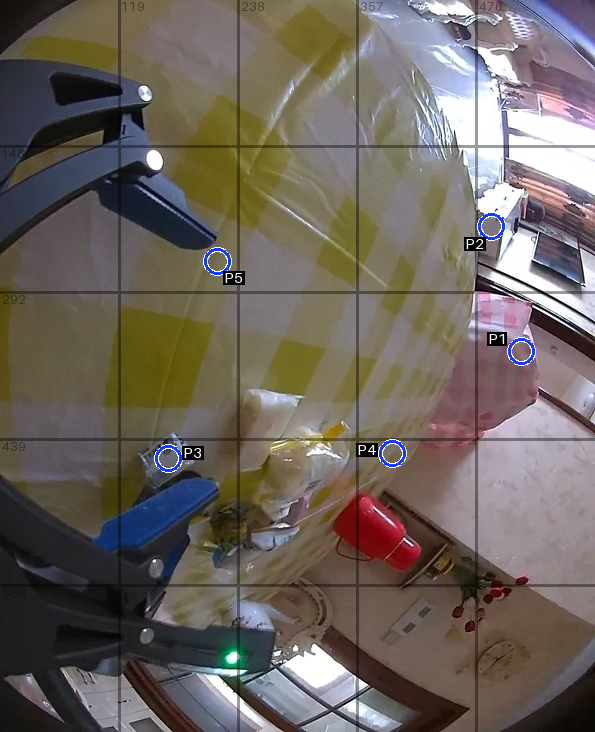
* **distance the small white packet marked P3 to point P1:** 1.193 m
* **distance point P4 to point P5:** 0.660 m
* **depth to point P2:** 1.978 m
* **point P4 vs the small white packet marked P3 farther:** point P4
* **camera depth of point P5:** 0.134 m
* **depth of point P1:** 0.838 m
